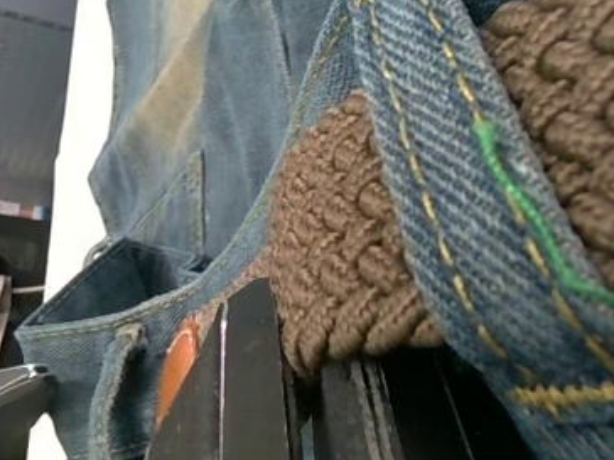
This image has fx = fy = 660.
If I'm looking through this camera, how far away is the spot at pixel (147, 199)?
0.347 meters
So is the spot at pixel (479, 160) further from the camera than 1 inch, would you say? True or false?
True
